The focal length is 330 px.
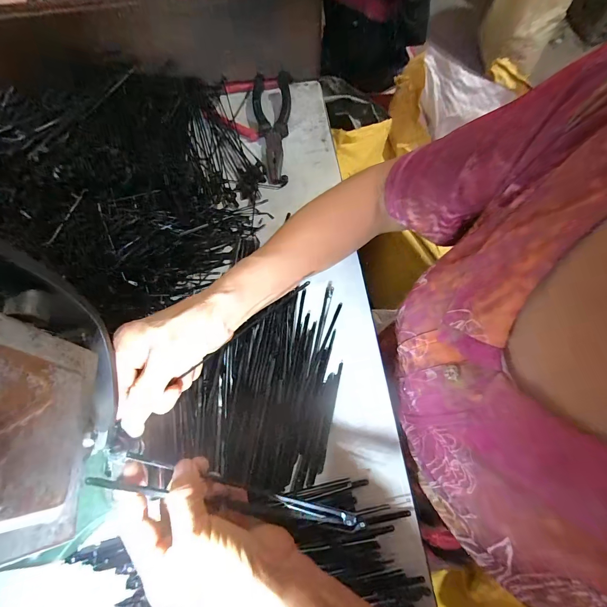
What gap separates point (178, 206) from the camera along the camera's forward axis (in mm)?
382

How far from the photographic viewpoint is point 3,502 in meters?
0.117

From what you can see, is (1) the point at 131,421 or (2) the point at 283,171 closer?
(1) the point at 131,421

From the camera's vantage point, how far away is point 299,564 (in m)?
0.196

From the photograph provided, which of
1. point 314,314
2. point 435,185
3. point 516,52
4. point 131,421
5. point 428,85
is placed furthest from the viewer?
point 516,52

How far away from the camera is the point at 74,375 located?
162 mm

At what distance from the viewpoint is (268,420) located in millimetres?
308

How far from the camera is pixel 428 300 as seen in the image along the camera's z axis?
0.884 feet

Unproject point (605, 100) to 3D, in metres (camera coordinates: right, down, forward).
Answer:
(0.163, -0.110, 0.178)

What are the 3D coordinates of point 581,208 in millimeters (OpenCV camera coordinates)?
(145, -50, 172)

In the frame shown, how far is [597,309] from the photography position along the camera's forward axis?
0.577 ft

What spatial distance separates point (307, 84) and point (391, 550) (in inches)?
22.86

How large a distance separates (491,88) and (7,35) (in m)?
0.825

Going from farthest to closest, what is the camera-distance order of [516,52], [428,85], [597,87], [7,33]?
1. [516,52]
2. [428,85]
3. [7,33]
4. [597,87]

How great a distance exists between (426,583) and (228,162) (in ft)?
1.592

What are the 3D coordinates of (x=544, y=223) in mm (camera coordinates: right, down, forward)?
(137, -46, 187)

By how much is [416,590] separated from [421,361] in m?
0.172

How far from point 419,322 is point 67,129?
434mm

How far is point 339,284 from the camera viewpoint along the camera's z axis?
0.364 meters

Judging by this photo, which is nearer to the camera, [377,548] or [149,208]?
[377,548]

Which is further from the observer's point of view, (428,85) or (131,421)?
(428,85)

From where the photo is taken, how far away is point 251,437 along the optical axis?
301 millimetres

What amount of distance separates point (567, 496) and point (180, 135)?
52.4cm
